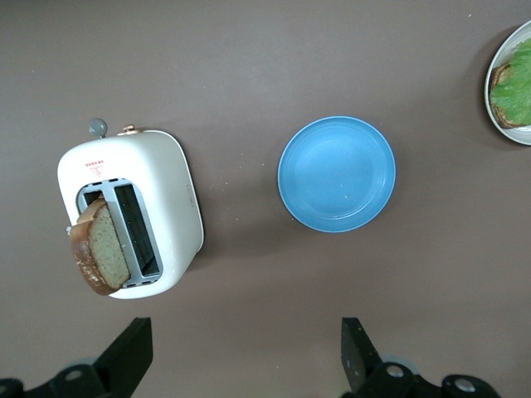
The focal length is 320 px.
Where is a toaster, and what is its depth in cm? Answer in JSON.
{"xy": [137, 167], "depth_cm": 40.1}
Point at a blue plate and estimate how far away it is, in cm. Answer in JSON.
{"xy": [336, 167], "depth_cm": 55.2}
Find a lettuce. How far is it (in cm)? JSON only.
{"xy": [511, 94], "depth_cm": 48.6}
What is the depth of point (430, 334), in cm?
64.2
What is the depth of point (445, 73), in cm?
51.9
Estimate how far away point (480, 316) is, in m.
0.631
